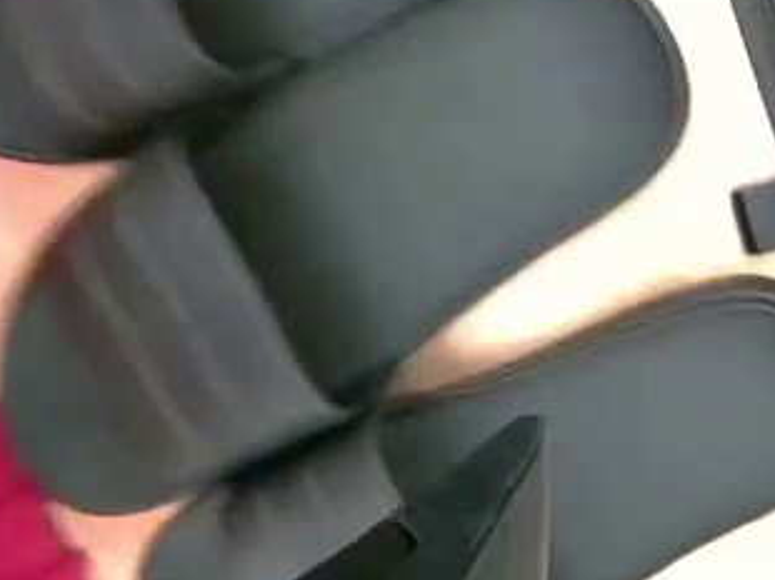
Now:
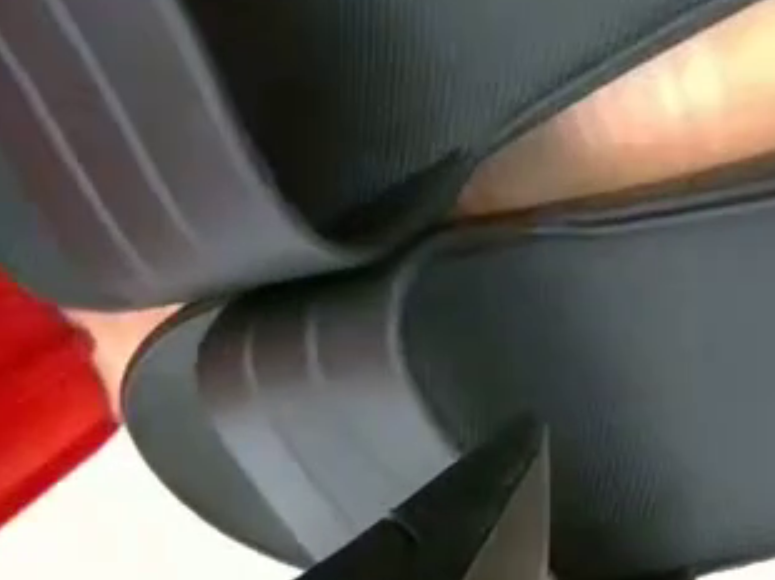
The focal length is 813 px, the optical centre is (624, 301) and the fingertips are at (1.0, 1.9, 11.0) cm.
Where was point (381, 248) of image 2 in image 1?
[355, 412]
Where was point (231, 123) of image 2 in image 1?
[279, 342]
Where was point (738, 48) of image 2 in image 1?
[537, 282]
